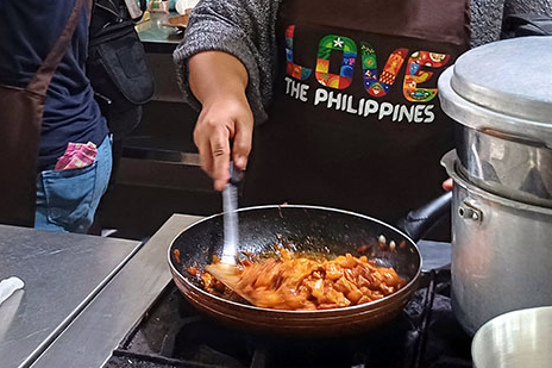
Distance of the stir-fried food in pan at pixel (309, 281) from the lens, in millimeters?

Approximately 1354 millimeters.

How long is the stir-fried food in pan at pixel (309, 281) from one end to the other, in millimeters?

It's about 240 millimeters long.

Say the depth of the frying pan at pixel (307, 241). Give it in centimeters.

Maybe 151.9 centimeters.

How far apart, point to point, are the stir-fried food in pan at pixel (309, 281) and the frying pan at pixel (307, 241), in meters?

My estimate is 0.166 meters.

